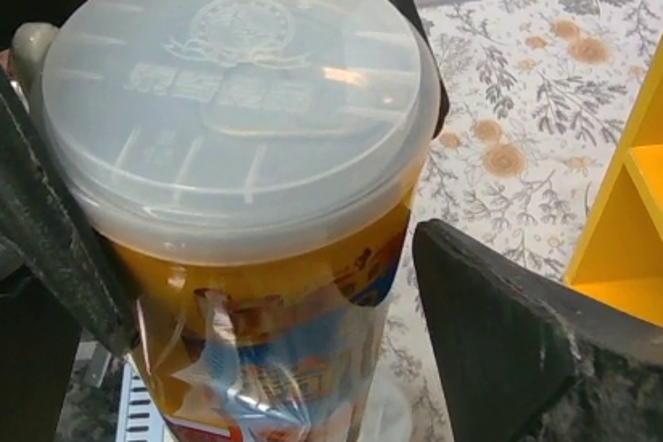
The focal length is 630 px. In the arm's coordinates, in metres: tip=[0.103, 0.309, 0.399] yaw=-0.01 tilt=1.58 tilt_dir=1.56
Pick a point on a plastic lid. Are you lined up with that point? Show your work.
Plastic lid: pixel (240, 73)
Where the gripper would land if lowered vertically: (255, 230)
Gap right in the picture ~ 0.010 m (measured parallel to the ground, though from here the point appears left of the landing spot)
Gap up in the picture ~ -0.015 m (measured parallel to the ground, though from here the point appears above the landing spot)
Picture right, in the arm's axes = (cos(yaw), sin(yaw)) = (cos(-0.01), sin(-0.01)) = (1.000, -0.010)
Picture up, in the arm's axes = (-sin(yaw), cos(yaw)) = (0.010, 1.000)
Move = gap right * picture right + gap up * picture up = 0.010 * (1.000, -0.010) + (-0.015) * (0.010, 1.000) = (0.010, -0.015) m
Target = tip + move = (0.103, 0.309) + (0.010, -0.015) = (0.113, 0.294) m
Distance to move = sqrt(0.010**2 + (-0.015)**2) = 0.018 m
Lined up (within 0.02 m)? 0.018 < 0.02, so yes
